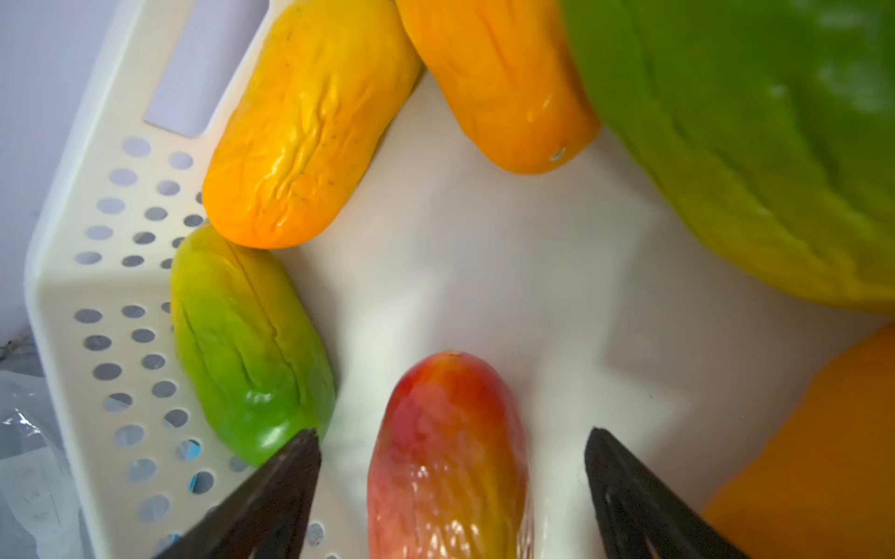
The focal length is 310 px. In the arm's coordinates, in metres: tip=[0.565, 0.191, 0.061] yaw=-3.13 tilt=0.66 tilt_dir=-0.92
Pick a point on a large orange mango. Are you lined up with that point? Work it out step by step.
Large orange mango: at (337, 71)
Spot straight below the gripper: (450, 451)
Gap right in the picture: about -0.045 m
Gap up in the picture: about 0.121 m
Picture right, in the arm's axes = (cos(yaw), sin(yaw)) = (cos(-3.13), sin(-3.13)) = (-1.000, -0.012)
Picture up, in the arm's axes = (-sin(yaw), cos(yaw)) = (0.012, -1.000)
Move = gap right * picture right + gap up * picture up = -0.045 * (-1.000, -0.012) + 0.121 * (0.012, -1.000) = (0.046, -0.120) m
Goal = tip + move = (0.565, 0.191) + (0.046, -0.120) = (0.611, 0.071) m
Distance to move = sqrt(0.046^2 + (-0.120)^2) = 0.129 m
Lined up (within 0.02 m)? 0.129 >= 0.02, so no
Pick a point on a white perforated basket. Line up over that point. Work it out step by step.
White perforated basket: at (551, 272)
Spot straight below the gripper: (450, 451)
Gap right in the picture: about 0.025 m
Gap up in the picture: about 0.053 m
Picture right, in the arm's axes = (cos(yaw), sin(yaw)) = (cos(-3.13), sin(-3.13)) = (-1.000, -0.012)
Picture up, in the arm's axes = (-sin(yaw), cos(yaw)) = (0.012, -1.000)
Move = gap right * picture right + gap up * picture up = 0.025 * (-1.000, -0.012) + 0.053 * (0.012, -1.000) = (-0.024, -0.053) m
Goal = tip + move = (0.565, 0.191) + (-0.024, -0.053) = (0.541, 0.138) m
Distance to move = sqrt((-0.024)^2 + (-0.053)^2) = 0.058 m
Lined up to begin with (within 0.02 m)? 0.058 >= 0.02, so no
